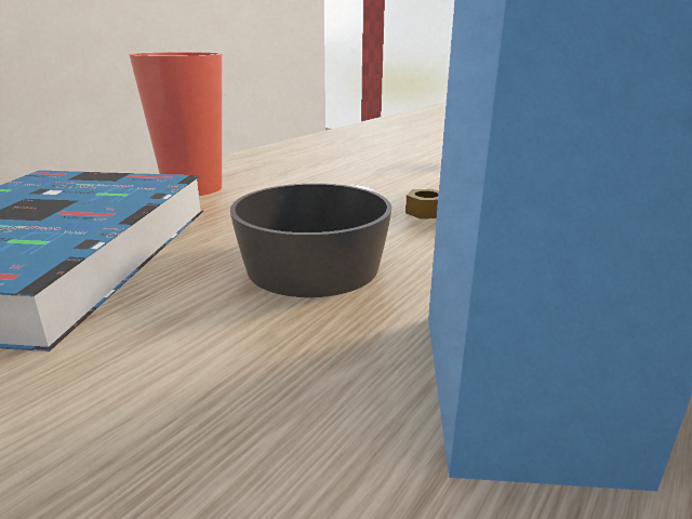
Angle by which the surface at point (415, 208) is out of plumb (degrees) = 0
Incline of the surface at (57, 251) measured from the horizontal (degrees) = 0
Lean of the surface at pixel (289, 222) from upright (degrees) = 11
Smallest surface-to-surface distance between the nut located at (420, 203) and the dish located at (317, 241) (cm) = 6.4
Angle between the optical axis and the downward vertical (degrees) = 66
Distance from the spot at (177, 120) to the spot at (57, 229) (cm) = 14.0
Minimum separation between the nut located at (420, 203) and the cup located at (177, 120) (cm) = 15.2
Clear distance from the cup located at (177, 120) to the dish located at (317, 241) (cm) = 11.4
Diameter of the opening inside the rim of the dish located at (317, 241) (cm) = 7.8
